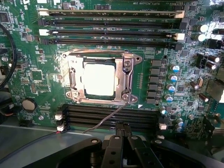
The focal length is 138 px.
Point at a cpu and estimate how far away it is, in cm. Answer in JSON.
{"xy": [100, 79], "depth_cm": 17.7}
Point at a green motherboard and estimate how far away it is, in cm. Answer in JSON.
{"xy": [35, 73], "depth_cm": 19.3}
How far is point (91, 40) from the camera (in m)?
0.164
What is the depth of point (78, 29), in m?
0.161
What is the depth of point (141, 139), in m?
0.105
